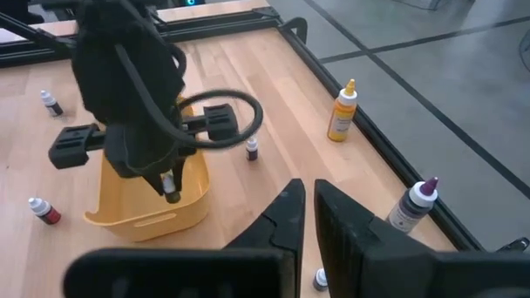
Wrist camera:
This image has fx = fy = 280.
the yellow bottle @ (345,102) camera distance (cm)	44.9
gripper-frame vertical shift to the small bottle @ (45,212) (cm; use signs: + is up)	-14.6
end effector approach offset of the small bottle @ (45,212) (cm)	21.6
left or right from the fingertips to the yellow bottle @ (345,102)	right
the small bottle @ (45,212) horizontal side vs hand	left
